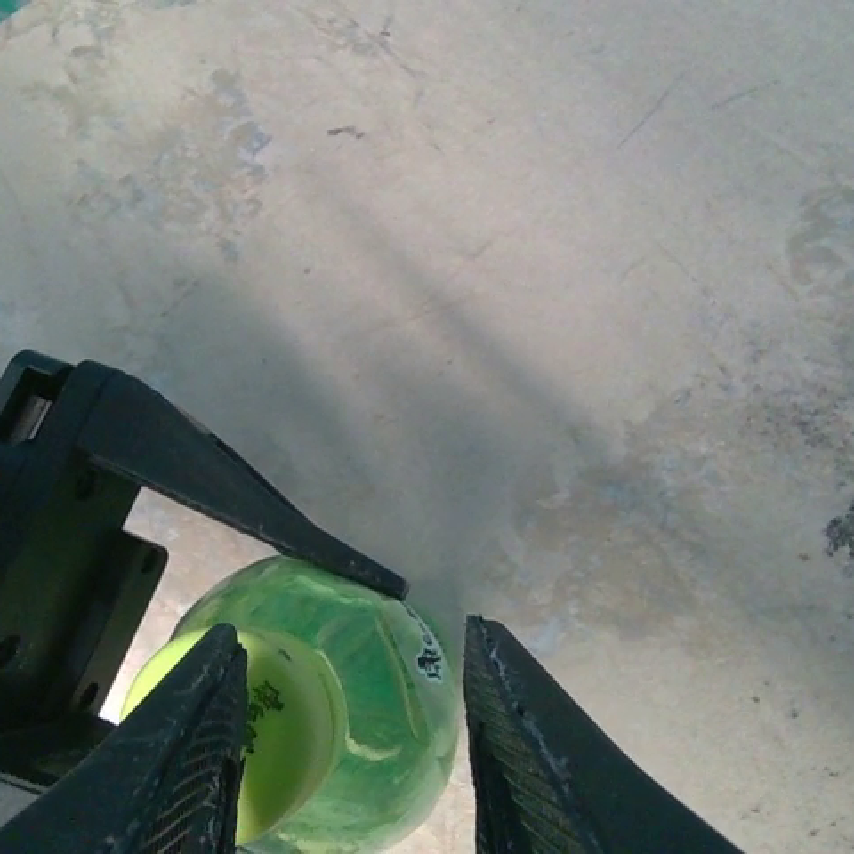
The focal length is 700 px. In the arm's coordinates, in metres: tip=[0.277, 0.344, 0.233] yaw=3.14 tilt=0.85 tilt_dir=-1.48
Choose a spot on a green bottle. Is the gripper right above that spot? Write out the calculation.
Green bottle: at (344, 733)
Where the gripper would land: (384, 669)
Gap right in the picture: about -0.005 m
Gap up in the picture: about -0.011 m
Picture right, in the arm's axes = (cos(yaw), sin(yaw)) = (cos(3.14), sin(3.14)) = (-1.000, 0.002)
Picture up, in the arm's axes = (-sin(yaw), cos(yaw)) = (-0.002, -1.000)
Move = gap right * picture right + gap up * picture up = -0.005 * (-1.000, 0.002) + (-0.011) * (-0.002, -1.000) = (0.005, 0.011) m
Target = tip + move = (0.277, 0.344) + (0.005, 0.011) = (0.282, 0.355) m
Length of the move = sqrt(0.005^2 + 0.011^2) = 0.012 m
Lined up (within 0.02 m)? 0.012 < 0.02, so yes
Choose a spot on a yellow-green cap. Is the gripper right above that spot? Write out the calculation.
Yellow-green cap: at (298, 712)
Where the gripper would land: (384, 669)
Gap right in the picture: about -0.010 m
Gap up in the picture: about -0.007 m
Picture right, in the arm's axes = (cos(yaw), sin(yaw)) = (cos(3.14), sin(3.14)) = (-1.000, 0.002)
Picture up, in the arm's axes = (-sin(yaw), cos(yaw)) = (-0.002, -1.000)
Move = gap right * picture right + gap up * picture up = -0.010 * (-1.000, 0.002) + (-0.007) * (-0.002, -1.000) = (0.010, 0.007) m
Target = tip + move = (0.277, 0.344) + (0.010, 0.007) = (0.287, 0.351) m
Length of the move = sqrt(0.010^2 + 0.007^2) = 0.012 m
Lined up (within 0.02 m)? 0.012 < 0.02, so yes
